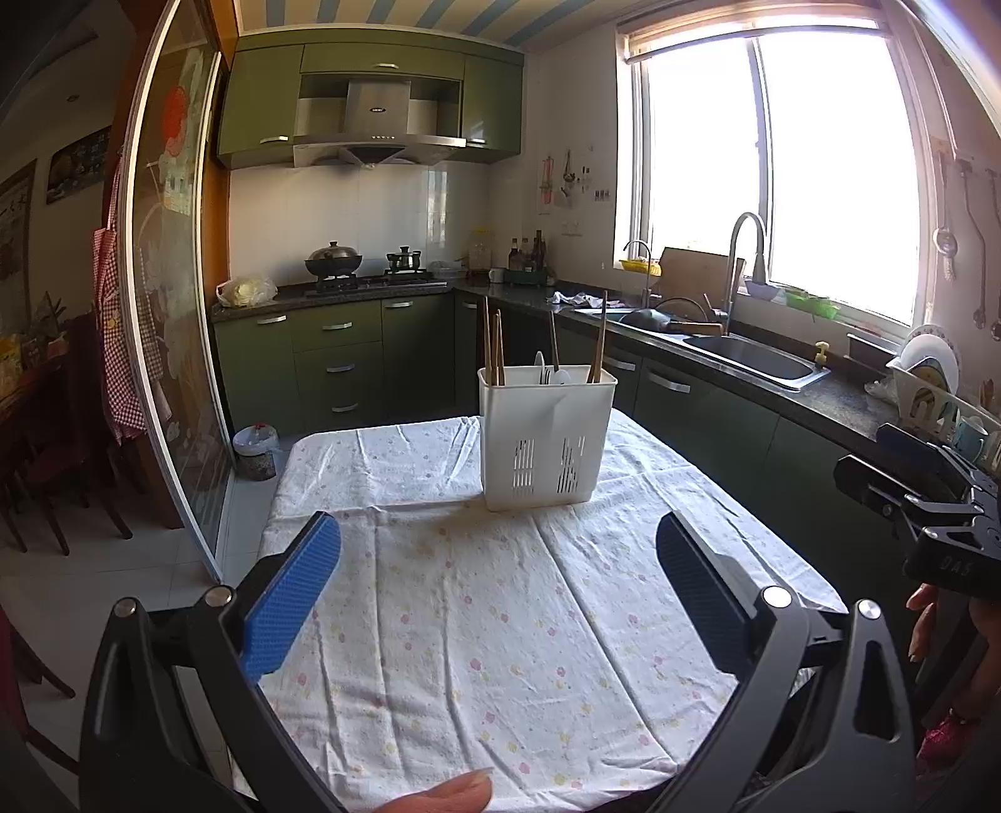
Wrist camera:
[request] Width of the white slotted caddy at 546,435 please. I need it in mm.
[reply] I'd say 138 millimetres.
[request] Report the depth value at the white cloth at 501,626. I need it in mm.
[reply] 294 millimetres or so.
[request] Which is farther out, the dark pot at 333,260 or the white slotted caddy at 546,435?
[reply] the dark pot
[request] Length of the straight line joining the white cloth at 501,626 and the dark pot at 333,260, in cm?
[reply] It's about 194.9 centimetres.
